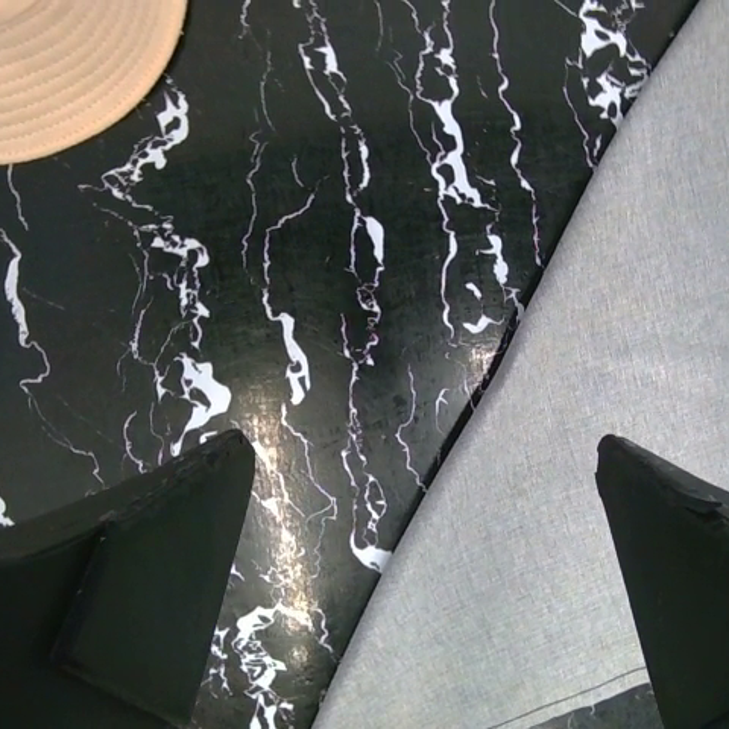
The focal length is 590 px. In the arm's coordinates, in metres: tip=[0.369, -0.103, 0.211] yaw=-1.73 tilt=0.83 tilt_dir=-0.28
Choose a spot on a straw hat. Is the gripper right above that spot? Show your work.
Straw hat: at (40, 61)
Going straight down, the gripper lands at: (387, 386)
Error right in the image ≈ -0.171 m
Error up in the image ≈ 0.160 m
Image right, in the arm's axes = (cos(yaw), sin(yaw)) = (cos(-1.73), sin(-1.73)) = (-0.159, -0.987)
Image up, in the arm's axes = (-sin(yaw), cos(yaw)) = (0.987, -0.159)
Move = error right × image right + error up × image up = -0.171 × (-0.159, -0.987) + 0.160 × (0.987, -0.159) = (0.185, 0.143) m
Target = tip + move = (0.369, -0.103) + (0.185, 0.143) = (0.554, 0.040) m
Length of the move = √(0.185² + 0.143²) = 0.234 m
Lined up (within 0.02 m)? 0.234 ≥ 0.02, so no
